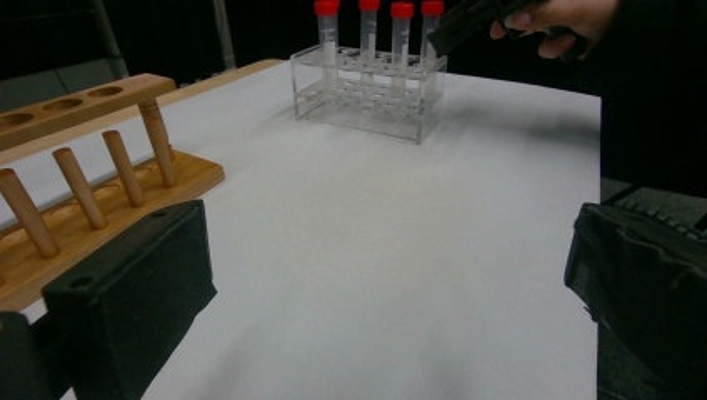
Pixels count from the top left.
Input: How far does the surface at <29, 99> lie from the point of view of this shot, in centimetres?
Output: approx. 138.4 cm
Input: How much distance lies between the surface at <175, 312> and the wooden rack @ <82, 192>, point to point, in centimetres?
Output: approx. 20.5 cm
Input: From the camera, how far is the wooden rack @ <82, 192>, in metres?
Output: approx. 0.227 m
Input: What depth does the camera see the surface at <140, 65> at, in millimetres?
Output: approx. 2093 mm
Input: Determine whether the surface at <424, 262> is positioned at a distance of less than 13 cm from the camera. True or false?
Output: false
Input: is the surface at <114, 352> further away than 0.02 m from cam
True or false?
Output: true
